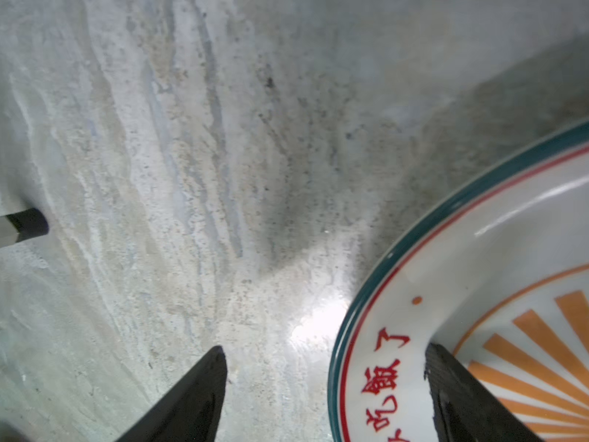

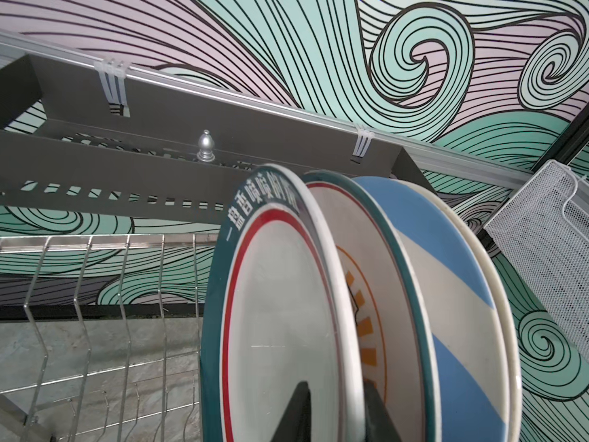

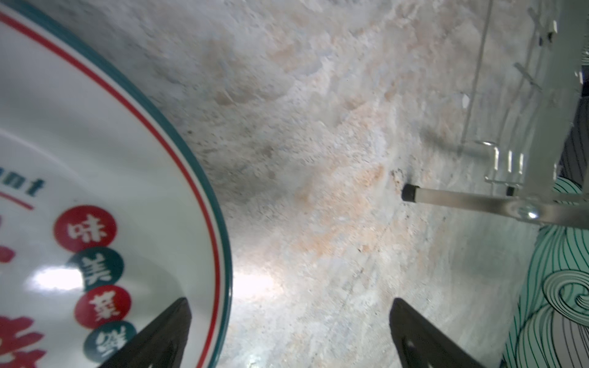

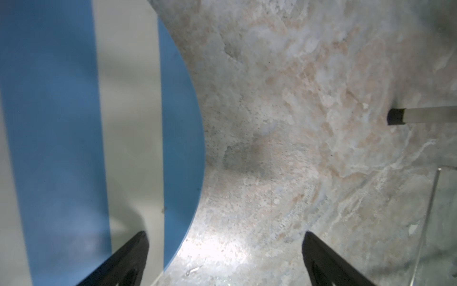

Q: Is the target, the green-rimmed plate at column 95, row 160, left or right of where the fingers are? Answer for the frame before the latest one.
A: Left
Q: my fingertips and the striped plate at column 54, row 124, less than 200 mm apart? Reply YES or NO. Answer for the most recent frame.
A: YES
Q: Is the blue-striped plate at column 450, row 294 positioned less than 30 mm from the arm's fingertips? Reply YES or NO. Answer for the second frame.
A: NO
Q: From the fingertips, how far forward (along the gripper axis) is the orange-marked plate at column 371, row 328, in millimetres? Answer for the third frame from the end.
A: 24 mm
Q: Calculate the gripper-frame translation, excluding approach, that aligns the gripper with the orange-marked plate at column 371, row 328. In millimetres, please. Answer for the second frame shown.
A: Right by 17 mm, up by 6 mm
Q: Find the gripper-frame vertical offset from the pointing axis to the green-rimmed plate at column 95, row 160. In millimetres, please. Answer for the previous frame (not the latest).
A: Up by 61 mm
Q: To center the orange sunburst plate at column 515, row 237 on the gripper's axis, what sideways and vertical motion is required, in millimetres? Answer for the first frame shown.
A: Right by 58 mm, up by 50 mm
